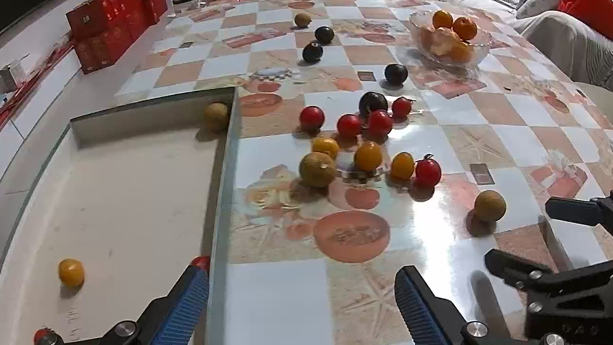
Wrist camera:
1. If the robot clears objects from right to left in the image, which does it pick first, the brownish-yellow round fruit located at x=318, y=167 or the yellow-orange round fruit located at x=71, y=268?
The brownish-yellow round fruit.
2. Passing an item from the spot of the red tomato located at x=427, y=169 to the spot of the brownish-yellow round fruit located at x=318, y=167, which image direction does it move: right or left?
Left.
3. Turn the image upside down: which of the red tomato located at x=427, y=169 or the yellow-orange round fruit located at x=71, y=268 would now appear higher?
The yellow-orange round fruit.
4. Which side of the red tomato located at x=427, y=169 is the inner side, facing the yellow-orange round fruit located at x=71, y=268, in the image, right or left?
Left.
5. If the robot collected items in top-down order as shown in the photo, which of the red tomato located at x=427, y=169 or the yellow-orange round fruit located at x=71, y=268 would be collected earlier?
The red tomato.
